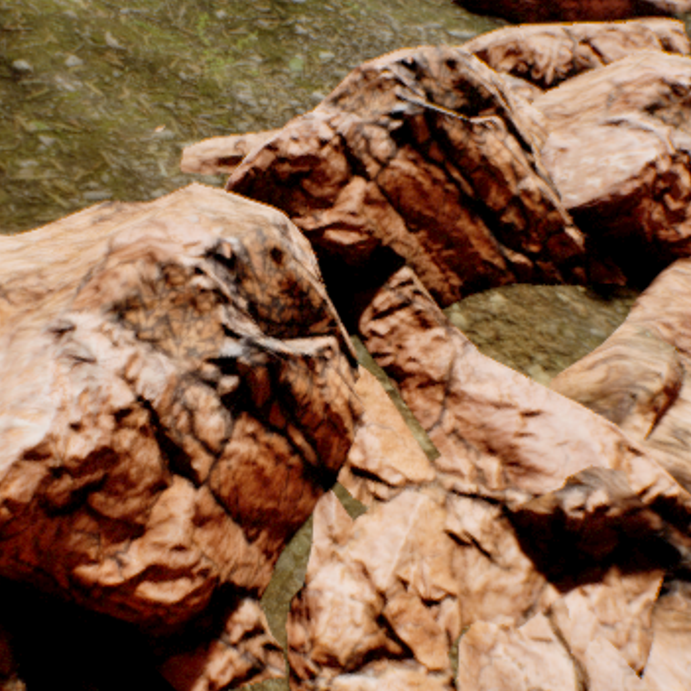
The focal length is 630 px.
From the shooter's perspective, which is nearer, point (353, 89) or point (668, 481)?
point (668, 481)

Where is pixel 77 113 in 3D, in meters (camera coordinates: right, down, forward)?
(-13.84, -11.90, 31.22)

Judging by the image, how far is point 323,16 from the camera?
43.8 metres

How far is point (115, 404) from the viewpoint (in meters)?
16.3

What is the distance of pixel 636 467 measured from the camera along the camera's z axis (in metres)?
22.3

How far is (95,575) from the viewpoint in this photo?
50.0 ft

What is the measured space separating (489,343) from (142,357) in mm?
15951

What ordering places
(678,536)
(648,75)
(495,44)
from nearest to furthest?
(678,536)
(648,75)
(495,44)

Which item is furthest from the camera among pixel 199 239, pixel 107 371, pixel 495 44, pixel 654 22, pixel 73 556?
pixel 654 22

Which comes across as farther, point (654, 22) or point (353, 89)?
point (654, 22)

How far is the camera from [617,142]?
112 ft

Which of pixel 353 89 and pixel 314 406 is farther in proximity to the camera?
pixel 353 89

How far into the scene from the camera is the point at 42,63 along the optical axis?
107 feet

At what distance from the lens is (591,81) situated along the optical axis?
4073 centimetres

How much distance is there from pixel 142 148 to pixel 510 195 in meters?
18.1

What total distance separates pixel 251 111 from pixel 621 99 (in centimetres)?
2038

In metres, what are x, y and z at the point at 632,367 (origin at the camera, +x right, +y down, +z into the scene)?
(10.97, 0.89, 25.91)

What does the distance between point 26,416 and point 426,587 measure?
12.9m

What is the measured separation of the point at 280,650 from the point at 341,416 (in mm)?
7845

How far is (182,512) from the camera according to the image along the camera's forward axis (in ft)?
54.3

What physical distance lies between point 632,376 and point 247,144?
69.5ft

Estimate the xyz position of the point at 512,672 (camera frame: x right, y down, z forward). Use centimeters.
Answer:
(475, 954, 1882)

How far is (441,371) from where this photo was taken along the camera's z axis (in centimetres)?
2542
